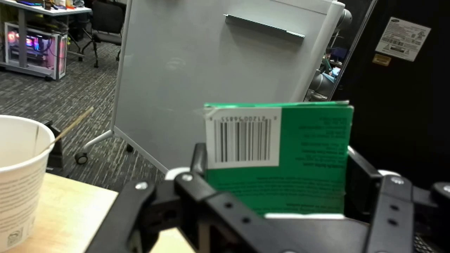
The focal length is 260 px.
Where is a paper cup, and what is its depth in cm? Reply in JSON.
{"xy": [19, 196], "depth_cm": 22.0}
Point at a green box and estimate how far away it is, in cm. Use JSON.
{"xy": [313, 141], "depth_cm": 14.5}
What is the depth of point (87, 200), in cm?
32.9
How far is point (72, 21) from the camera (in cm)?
385.1
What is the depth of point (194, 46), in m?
1.294
